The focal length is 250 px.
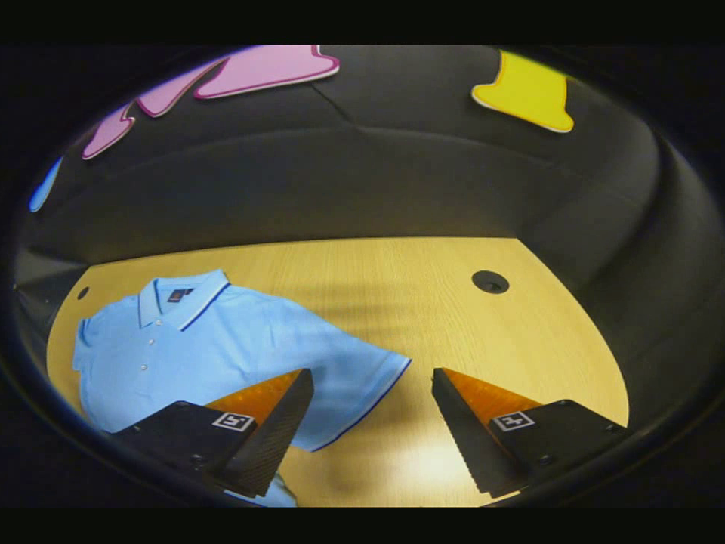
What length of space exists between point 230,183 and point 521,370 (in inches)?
18.33

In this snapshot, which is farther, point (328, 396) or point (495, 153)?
point (495, 153)

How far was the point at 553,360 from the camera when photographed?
0.21 meters

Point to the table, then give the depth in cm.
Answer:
(454, 332), 25.4 cm

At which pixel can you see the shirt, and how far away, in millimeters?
(205, 355), 218 millimeters

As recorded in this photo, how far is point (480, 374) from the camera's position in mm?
208

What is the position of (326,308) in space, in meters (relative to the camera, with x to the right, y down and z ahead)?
(-0.044, 0.050, 0.287)

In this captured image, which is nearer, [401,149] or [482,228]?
[401,149]

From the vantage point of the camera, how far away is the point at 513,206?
1.187 feet

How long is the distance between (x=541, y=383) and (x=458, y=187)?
1.081ft

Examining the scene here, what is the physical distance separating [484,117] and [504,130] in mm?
41

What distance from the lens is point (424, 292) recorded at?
1.009 ft

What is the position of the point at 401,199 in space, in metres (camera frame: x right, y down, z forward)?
(0.058, -0.126, 0.348)

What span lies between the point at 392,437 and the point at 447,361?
10.6 cm

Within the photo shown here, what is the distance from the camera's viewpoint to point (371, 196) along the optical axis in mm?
342

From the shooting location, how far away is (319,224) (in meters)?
0.38

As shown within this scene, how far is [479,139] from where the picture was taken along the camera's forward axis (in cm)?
26.5

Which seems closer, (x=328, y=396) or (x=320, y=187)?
(x=328, y=396)

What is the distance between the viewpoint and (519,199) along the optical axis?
349 millimetres
